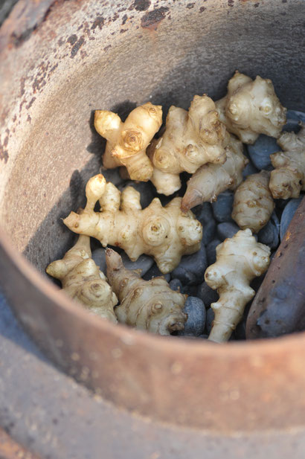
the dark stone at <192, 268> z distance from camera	56.1 cm
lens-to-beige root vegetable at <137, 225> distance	55.0 cm
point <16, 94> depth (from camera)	47.0 cm
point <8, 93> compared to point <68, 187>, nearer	Point <8, 93>
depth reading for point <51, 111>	51.4 cm
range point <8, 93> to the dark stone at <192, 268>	18.4 cm
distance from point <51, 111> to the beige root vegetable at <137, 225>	9.8 cm
